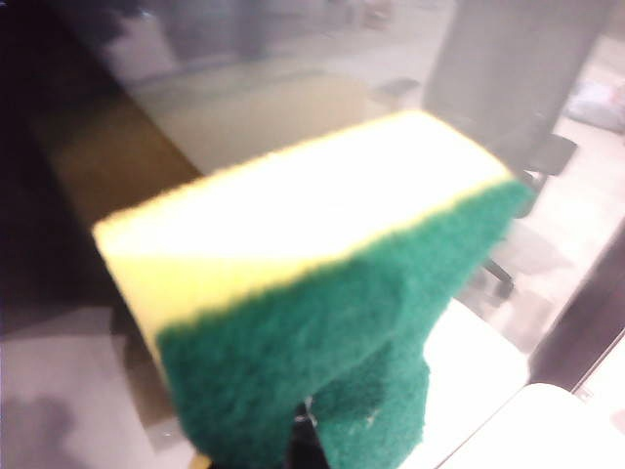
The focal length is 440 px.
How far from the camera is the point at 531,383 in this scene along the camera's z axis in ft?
2.046

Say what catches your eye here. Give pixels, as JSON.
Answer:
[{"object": "sponge", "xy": [312, 283]}]

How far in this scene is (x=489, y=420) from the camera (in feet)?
1.832

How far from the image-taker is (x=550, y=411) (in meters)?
0.573
